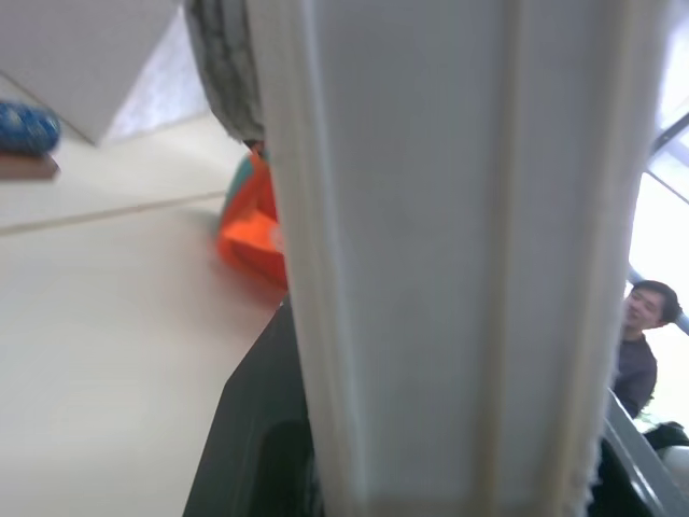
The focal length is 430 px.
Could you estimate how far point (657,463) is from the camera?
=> Somewhere near 6.3 centimetres.
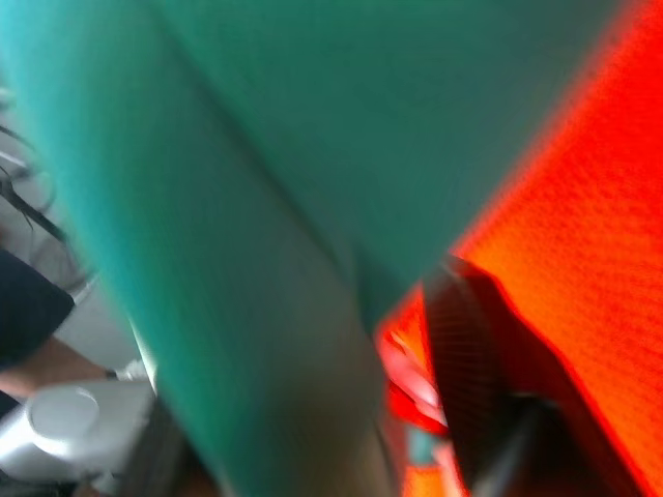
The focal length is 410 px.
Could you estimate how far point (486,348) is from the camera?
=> Somewhere near 6.4 centimetres.
